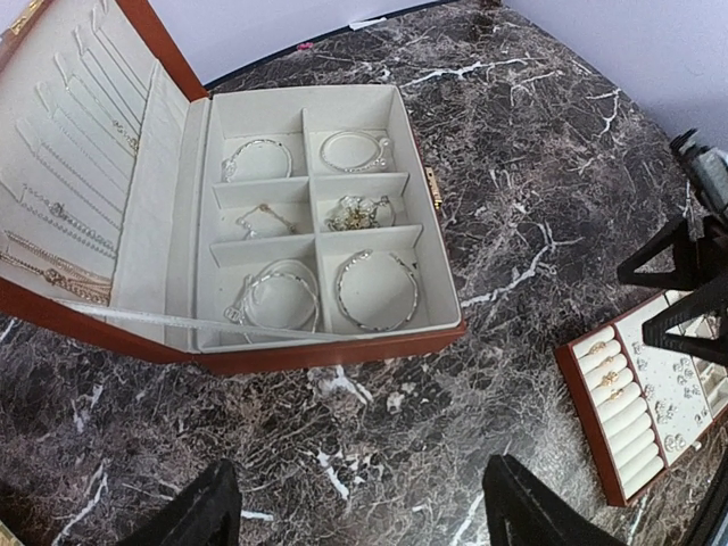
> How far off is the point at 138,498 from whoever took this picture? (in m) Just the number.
0.225
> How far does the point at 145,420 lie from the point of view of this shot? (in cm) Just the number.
25.0
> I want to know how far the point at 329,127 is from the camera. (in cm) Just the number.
36.2
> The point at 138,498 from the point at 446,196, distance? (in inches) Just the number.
14.4
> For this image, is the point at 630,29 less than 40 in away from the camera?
Yes
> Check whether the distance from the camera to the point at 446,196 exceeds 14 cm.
Yes
